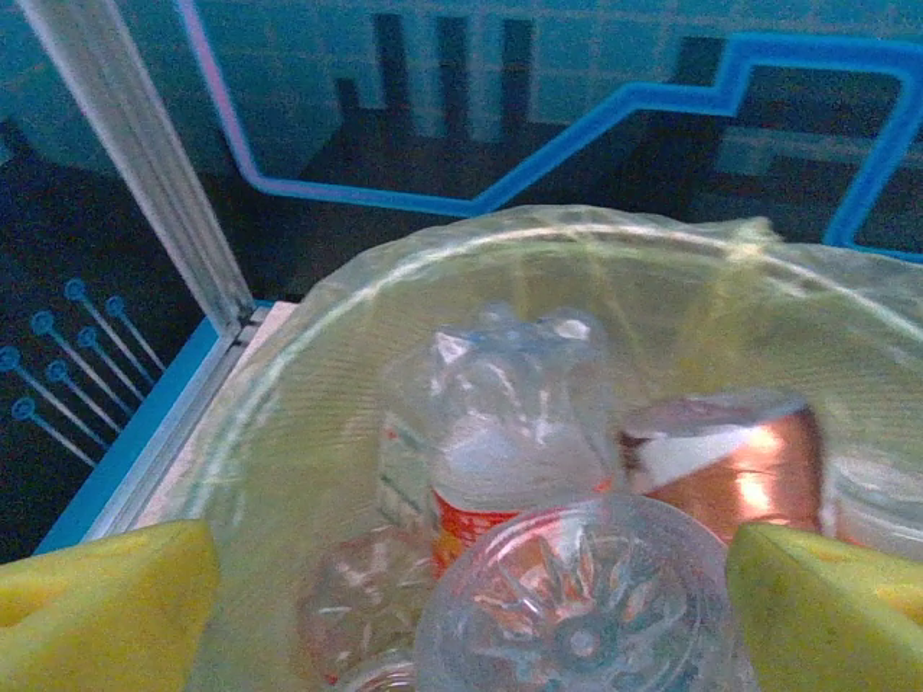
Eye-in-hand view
Q: Robot, how far forward along the approach axis is the bin at pixel (289, 434) from your fingertips, in cm? Tell me briefly.
A: The bin at pixel (289, 434): 9.5 centimetres.
Q: How should I move, left or right, to get my gripper in line with the bin at pixel (289, 434)? Tell me briefly.
A: From what I can see, left.
